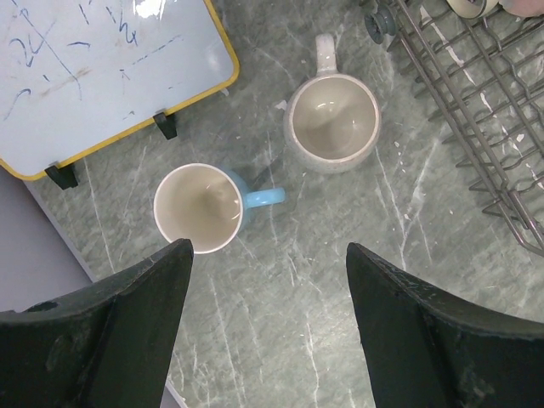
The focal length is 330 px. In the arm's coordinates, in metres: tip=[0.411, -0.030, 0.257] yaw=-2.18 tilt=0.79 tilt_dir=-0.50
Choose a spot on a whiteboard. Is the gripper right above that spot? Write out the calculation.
Whiteboard: pixel (91, 67)
Spot straight below the gripper: (299, 204)
Offset right in the picture ~ -0.206 m
Offset up in the picture ~ 0.144 m
Picture right, in the arm's axes = (cos(yaw), sin(yaw)) = (cos(-2.18), sin(-2.18)) = (-0.572, -0.820)
Picture up, in the arm's axes = (-sin(yaw), cos(yaw)) = (0.820, -0.572)
Move = offset right * picture right + offset up * picture up = -0.206 * (-0.572, -0.820) + 0.144 * (0.820, -0.572) = (0.236, 0.087) m
New position = tip + move = (0.411, -0.030) + (0.236, 0.087) = (0.647, 0.057) m
Length of the move = sqrt(0.236**2 + 0.087**2) = 0.252 m
Lined up (within 0.02 m)? 0.252 >= 0.02, so no
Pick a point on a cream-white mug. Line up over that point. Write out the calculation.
Cream-white mug: pixel (333, 118)
Spot straight below the gripper: (299, 204)
Offset right in the picture ~ 0.038 m
Offset up in the picture ~ 0.095 m
Picture right, in the arm's axes = (cos(yaw), sin(yaw)) = (cos(-2.18), sin(-2.18)) = (-0.572, -0.820)
Picture up, in the arm's axes = (-sin(yaw), cos(yaw)) = (0.820, -0.572)
Move = offset right * picture right + offset up * picture up = 0.038 * (-0.572, -0.820) + 0.095 * (0.820, -0.572) = (0.056, -0.085) m
New position = tip + move = (0.411, -0.030) + (0.056, -0.085) = (0.467, -0.115) m
Length of the move = sqrt(0.056**2 + (-0.085)**2) = 0.102 m
Lined up already (within 0.02 m)? 0.102 >= 0.02, so no
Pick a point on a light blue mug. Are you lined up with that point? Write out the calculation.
Light blue mug: pixel (202, 204)
Spot straight below the gripper: (299, 204)
Offset right in the picture ~ -0.117 m
Offset up in the picture ~ 0.000 m
Picture right, in the arm's axes = (cos(yaw), sin(yaw)) = (cos(-2.18), sin(-2.18)) = (-0.572, -0.820)
Picture up, in the arm's axes = (-sin(yaw), cos(yaw)) = (0.820, -0.572)
Move = offset right * picture right + offset up * picture up = -0.117 * (-0.572, -0.820) + 0.000 * (0.820, -0.572) = (0.067, 0.096) m
New position = tip + move = (0.411, -0.030) + (0.067, 0.096) = (0.478, 0.066) m
Length of the move = sqrt(0.067**2 + 0.096**2) = 0.117 m
Lined up (within 0.02 m)? 0.117 >= 0.02, so no
